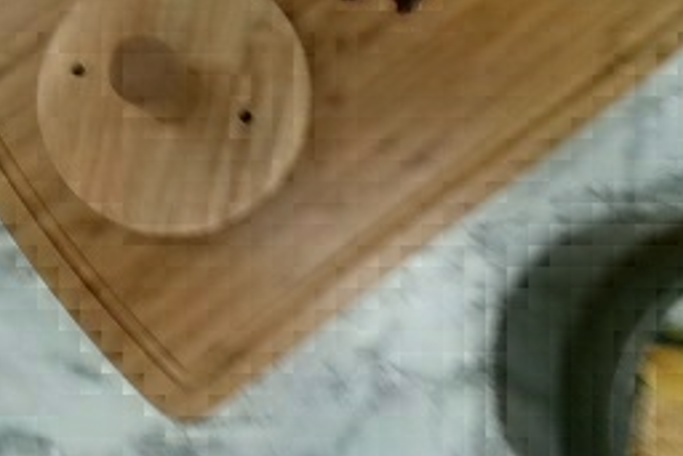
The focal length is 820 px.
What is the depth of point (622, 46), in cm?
42.7
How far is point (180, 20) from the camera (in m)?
0.426
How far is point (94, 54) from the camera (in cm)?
42.8
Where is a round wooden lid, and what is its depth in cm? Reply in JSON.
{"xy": [174, 78], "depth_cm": 36.1}
